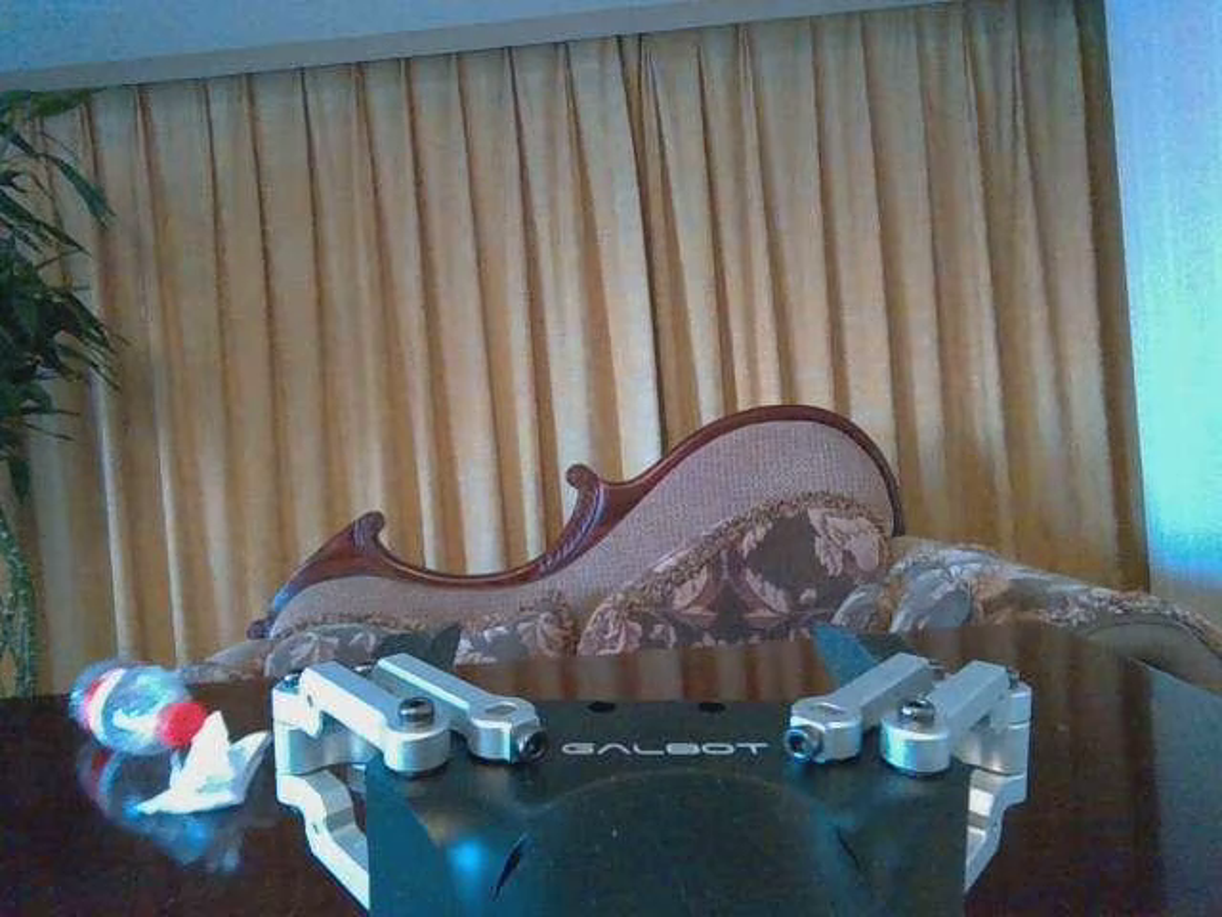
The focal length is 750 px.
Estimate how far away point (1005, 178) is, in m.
2.447
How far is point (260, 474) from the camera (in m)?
2.491
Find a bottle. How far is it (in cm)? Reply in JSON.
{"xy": [138, 707], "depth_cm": 56.6}
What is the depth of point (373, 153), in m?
2.460
